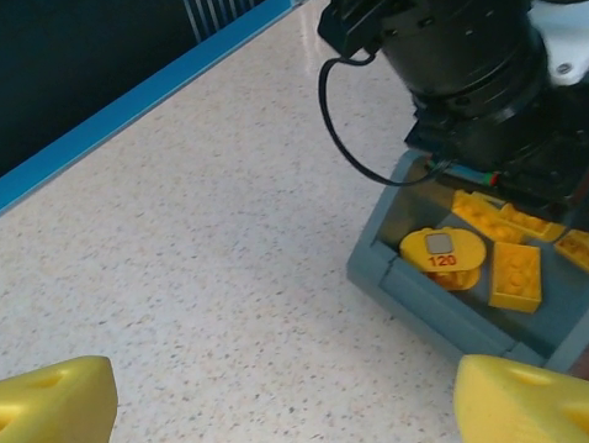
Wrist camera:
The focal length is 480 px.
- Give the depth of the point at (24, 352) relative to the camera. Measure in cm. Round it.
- 41 cm
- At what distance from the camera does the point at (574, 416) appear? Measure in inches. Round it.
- 3 in
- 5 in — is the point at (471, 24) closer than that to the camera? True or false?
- false
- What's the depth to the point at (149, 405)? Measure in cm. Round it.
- 37 cm
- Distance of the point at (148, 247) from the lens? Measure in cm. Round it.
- 46 cm
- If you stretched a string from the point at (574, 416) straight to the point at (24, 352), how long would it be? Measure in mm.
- 444 mm
